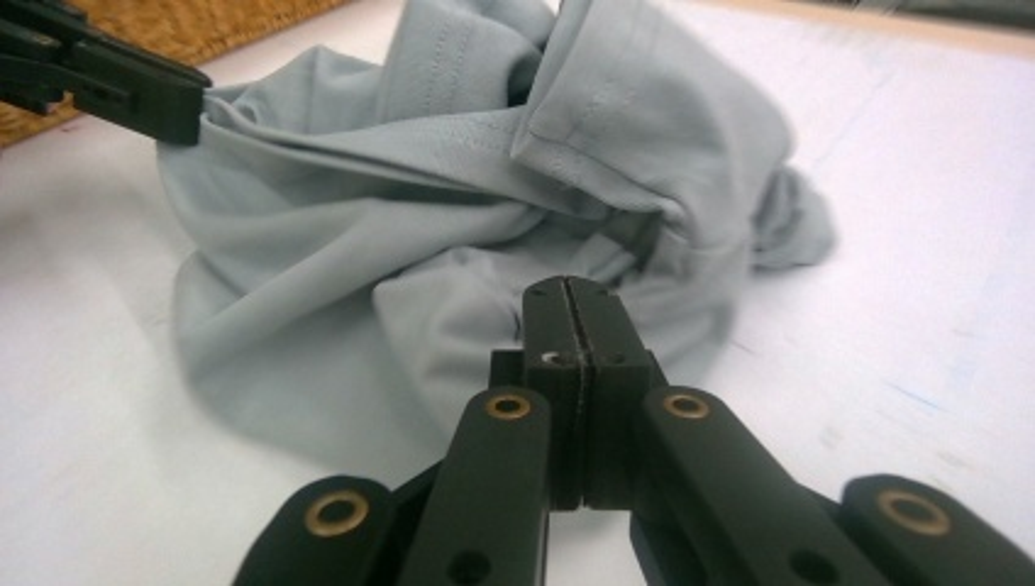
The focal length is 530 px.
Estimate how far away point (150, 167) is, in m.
0.288
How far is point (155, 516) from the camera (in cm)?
14.9
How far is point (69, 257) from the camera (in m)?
0.239
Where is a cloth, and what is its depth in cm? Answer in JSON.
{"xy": [550, 145], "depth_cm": 15.7}
